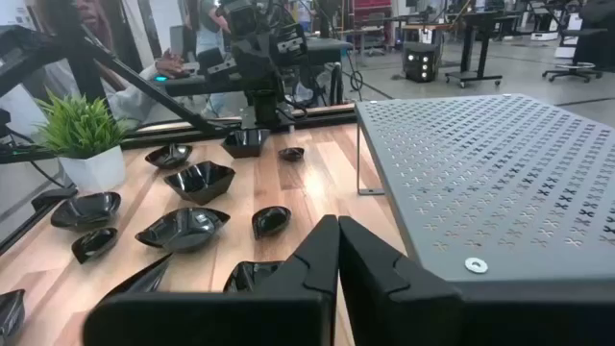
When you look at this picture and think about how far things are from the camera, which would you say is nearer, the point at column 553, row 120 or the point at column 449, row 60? The point at column 553, row 120.
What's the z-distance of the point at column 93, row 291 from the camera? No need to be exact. Close to 32 cm.
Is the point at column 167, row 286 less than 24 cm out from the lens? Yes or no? no
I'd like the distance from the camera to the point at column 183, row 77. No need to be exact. Roughly 125 cm from the viewpoint.
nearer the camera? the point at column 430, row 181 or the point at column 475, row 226 The nearer one is the point at column 475, row 226.
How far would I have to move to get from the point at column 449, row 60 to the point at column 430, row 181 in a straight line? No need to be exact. Around 553 cm, point to point.
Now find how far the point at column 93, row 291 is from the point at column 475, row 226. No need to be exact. Approximately 37 cm.
